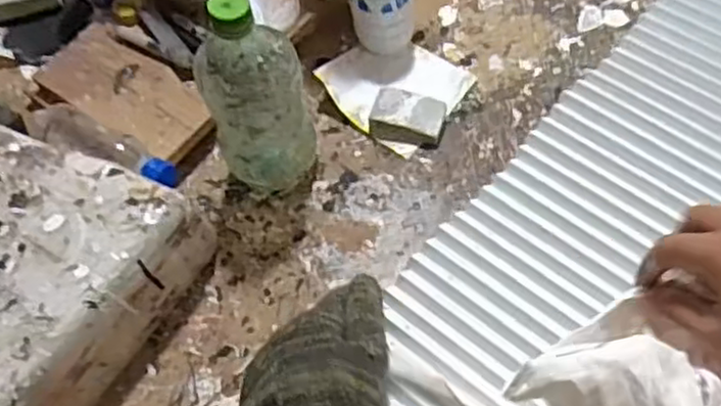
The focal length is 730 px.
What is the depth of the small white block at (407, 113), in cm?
68.1
